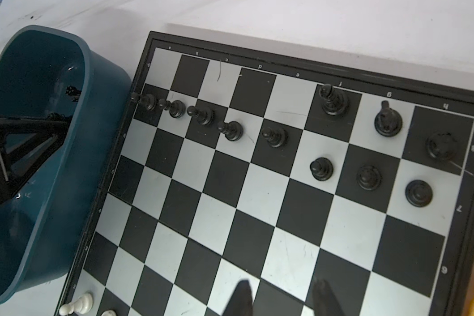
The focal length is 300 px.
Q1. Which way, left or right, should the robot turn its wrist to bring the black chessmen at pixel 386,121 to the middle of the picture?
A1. Right

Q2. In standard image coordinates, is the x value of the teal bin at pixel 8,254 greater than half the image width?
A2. No

